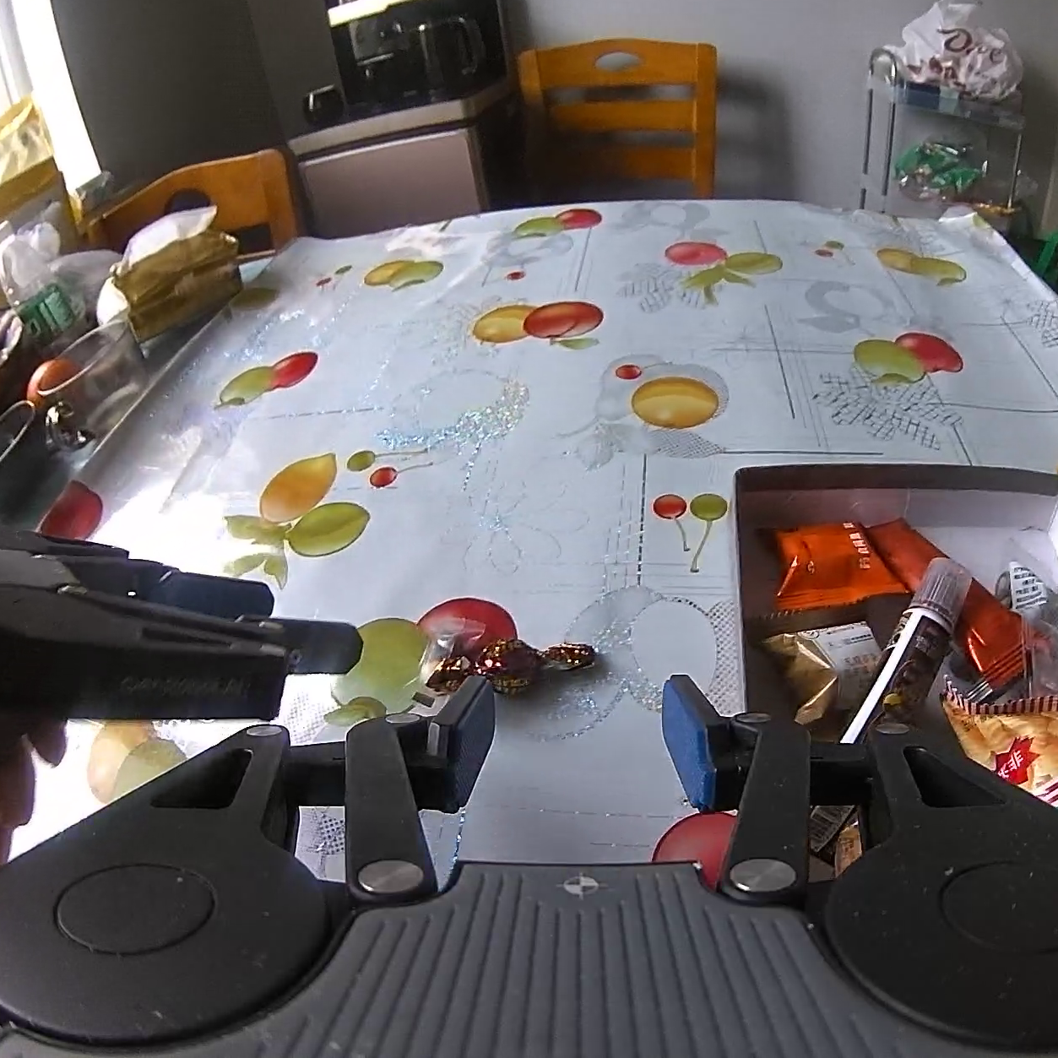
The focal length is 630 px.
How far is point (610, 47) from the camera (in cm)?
104.9
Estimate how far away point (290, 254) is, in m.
0.643
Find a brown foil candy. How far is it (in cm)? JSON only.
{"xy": [507, 663], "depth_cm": 26.3}
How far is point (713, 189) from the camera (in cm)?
121.7
